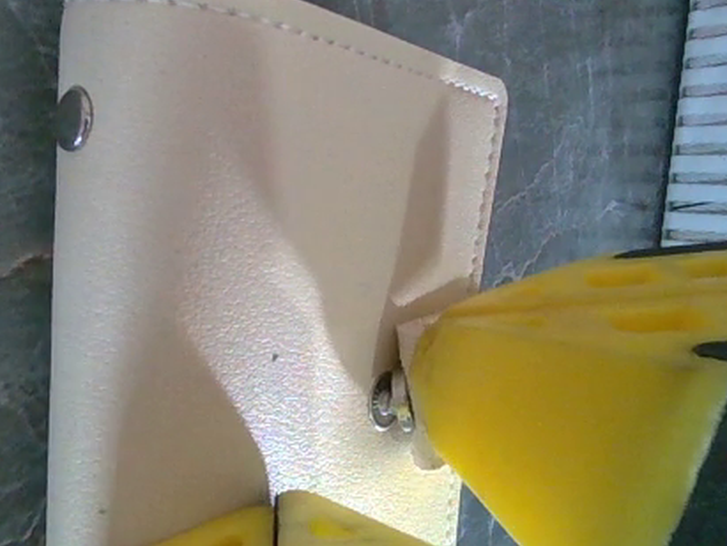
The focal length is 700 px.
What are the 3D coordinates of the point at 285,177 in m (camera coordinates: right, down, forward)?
(-0.010, -0.012, 0.086)

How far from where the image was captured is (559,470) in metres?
0.08

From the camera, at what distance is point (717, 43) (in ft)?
0.79

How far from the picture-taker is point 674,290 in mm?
99

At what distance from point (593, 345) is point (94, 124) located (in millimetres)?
60

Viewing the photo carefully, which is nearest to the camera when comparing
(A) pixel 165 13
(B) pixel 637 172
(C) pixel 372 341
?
(A) pixel 165 13

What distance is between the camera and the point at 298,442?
9.7 centimetres

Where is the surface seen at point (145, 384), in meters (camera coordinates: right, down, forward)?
(-0.024, 0.013, 0.076)

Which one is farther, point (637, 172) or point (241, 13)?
point (637, 172)

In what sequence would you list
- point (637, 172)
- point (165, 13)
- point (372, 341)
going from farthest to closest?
1. point (637, 172)
2. point (372, 341)
3. point (165, 13)

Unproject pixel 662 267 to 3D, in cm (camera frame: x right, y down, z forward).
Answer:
(4.4, -0.1, 11.0)

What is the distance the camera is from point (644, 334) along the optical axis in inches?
3.34

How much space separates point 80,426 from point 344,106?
0.169ft

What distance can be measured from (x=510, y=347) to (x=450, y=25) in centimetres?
7.8

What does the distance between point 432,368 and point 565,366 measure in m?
0.02

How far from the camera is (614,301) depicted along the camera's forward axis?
9.7cm

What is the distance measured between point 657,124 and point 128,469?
0.22 m

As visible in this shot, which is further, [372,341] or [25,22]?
[372,341]

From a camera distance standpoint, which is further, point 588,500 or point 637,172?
point 637,172

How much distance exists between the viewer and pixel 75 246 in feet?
0.24

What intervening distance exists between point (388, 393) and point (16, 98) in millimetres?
69

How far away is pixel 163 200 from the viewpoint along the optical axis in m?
0.07

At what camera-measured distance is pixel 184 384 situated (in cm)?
8.0
